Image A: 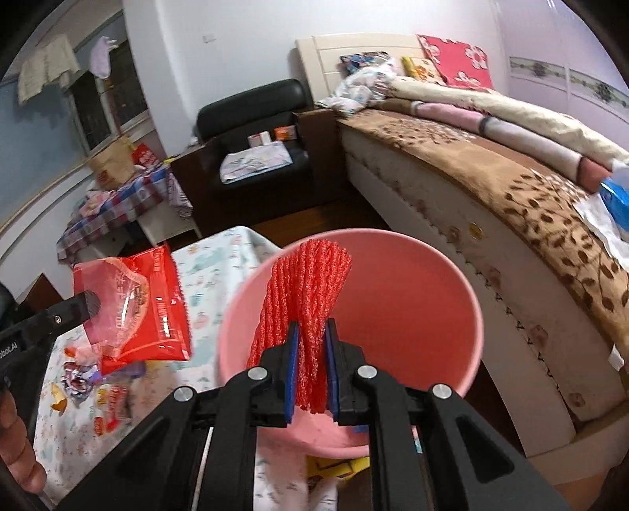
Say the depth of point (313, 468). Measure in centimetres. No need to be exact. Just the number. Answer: 26
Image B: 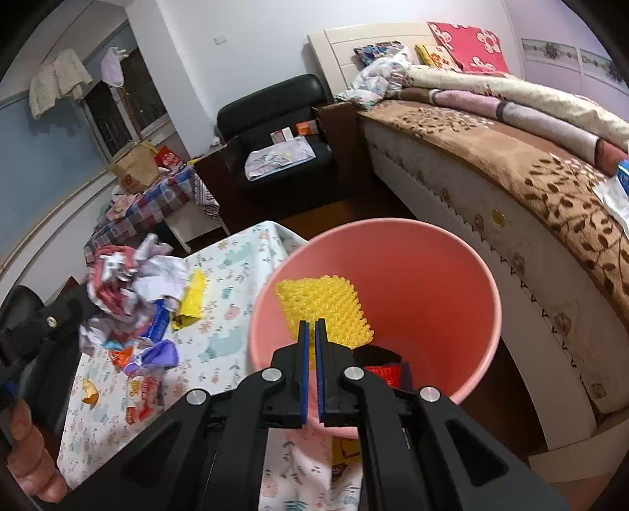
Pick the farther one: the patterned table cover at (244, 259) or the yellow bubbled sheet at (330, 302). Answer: patterned table cover
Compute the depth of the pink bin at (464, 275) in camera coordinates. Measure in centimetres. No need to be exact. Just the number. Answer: 20
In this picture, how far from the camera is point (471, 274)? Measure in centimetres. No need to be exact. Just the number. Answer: 19
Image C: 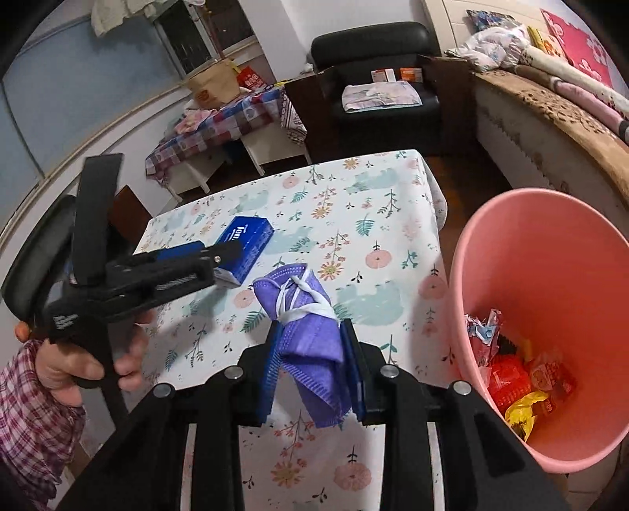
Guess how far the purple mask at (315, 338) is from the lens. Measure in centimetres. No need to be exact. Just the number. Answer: 11
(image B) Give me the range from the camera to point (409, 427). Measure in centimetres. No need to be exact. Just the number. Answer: 6
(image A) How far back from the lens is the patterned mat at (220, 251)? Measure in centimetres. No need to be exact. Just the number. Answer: 35
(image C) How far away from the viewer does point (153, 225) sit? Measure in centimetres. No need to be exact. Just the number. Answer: 42
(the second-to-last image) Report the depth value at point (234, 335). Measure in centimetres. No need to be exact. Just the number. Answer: 26
